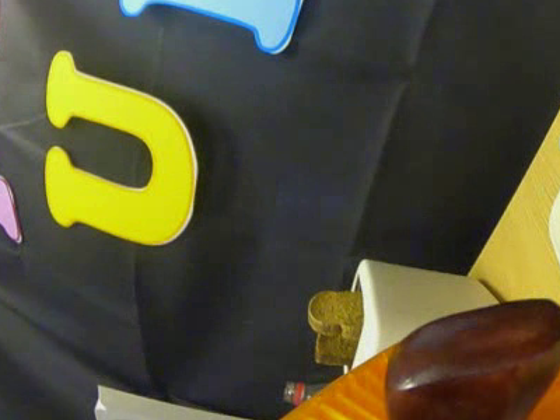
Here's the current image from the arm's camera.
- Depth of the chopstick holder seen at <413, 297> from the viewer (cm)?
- Depth: 39.6 cm.
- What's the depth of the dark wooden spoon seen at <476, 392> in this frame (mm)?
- Estimated at 65 mm.
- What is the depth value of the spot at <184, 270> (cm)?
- It's about 82.4 cm away.
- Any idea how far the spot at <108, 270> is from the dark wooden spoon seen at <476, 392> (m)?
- About 0.925 m, straight-line.
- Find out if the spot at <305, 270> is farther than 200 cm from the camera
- nope
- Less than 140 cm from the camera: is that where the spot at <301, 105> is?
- yep
